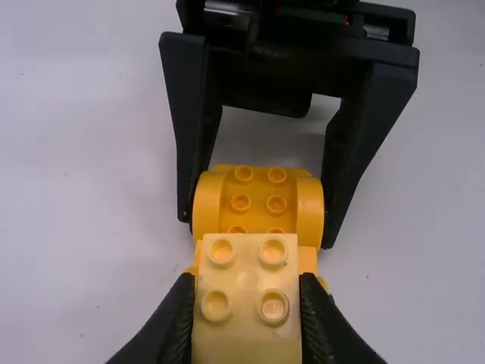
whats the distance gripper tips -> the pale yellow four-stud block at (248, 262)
1.0 centimeters
